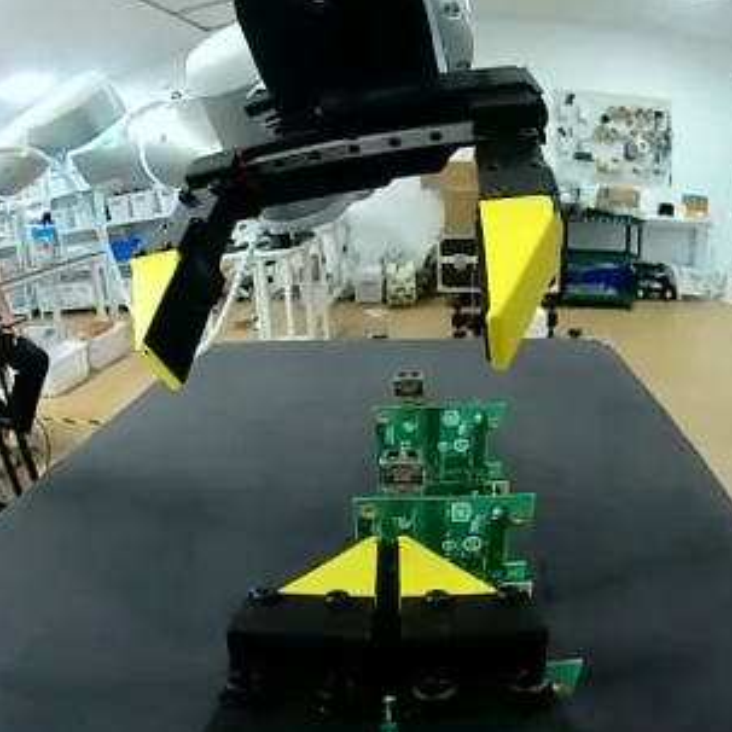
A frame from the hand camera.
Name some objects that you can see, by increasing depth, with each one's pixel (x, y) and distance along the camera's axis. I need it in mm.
green circuit board: [474, 532]; 180 mm
green circuit board: [443, 448]; 252 mm
white storage box: [68, 368]; 2671 mm
white storage box: [112, 344]; 3085 mm
cardboard box: [457, 187]; 3828 mm
cardboard box: [610, 199]; 3990 mm
white storage box: [368, 283]; 4057 mm

